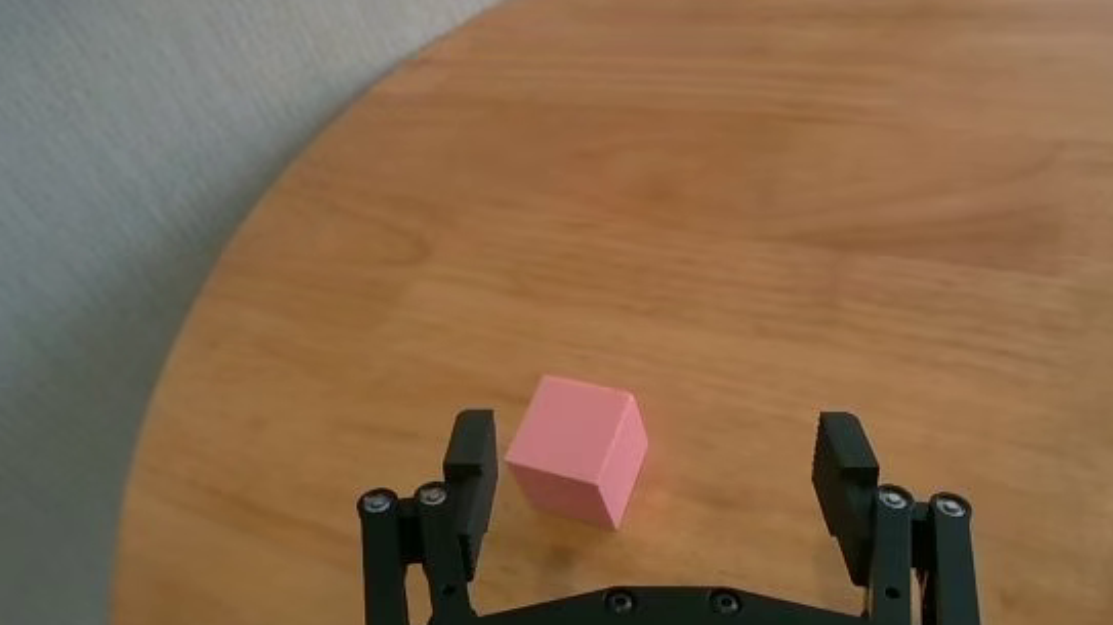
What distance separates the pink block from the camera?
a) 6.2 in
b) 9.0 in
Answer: b)
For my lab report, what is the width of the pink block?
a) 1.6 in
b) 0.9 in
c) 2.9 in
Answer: a)
